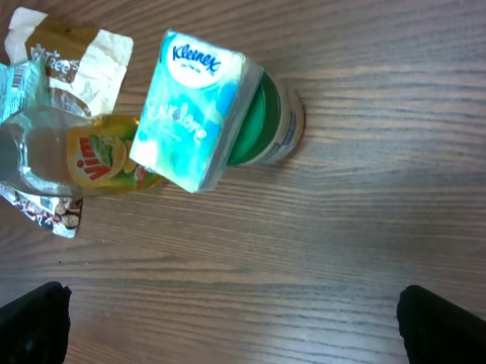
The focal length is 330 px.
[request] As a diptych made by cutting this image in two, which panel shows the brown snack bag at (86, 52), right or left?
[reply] Left.
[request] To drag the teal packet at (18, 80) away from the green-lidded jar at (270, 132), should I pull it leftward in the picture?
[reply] Yes.
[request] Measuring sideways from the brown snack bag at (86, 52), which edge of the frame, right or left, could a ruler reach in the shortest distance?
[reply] Left.
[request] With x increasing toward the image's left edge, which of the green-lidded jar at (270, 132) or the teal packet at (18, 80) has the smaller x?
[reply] The green-lidded jar.
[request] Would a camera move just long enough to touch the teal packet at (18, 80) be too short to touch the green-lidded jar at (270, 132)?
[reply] No.
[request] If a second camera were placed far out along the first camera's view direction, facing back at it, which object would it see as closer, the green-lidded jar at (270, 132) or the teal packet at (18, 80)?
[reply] The teal packet.
